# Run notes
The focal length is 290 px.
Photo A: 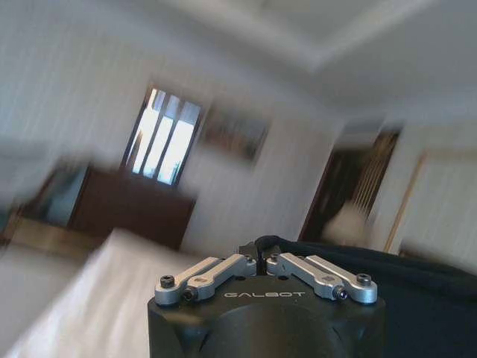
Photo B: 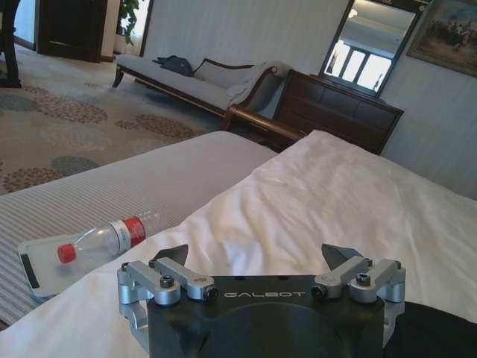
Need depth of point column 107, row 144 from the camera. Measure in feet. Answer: Close to 7 feet.
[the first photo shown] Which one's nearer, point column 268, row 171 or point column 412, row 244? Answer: Point column 412, row 244 is nearer the lens.
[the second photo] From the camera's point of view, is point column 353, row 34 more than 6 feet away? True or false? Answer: True.
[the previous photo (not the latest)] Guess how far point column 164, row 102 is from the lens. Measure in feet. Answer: I'd say 11 feet.
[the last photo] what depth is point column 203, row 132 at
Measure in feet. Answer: Roughly 10 feet.
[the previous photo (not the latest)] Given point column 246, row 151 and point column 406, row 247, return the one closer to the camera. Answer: Point column 406, row 247 is nearer.
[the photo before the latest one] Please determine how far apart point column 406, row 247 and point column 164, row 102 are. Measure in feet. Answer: Roughly 9 feet.
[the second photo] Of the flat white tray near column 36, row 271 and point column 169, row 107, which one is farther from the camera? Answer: Point column 169, row 107 lies farther out.
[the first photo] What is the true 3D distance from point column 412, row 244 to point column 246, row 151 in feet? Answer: I'd say 7 feet.
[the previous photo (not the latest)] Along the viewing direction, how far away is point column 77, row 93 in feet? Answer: It's 10 feet away.
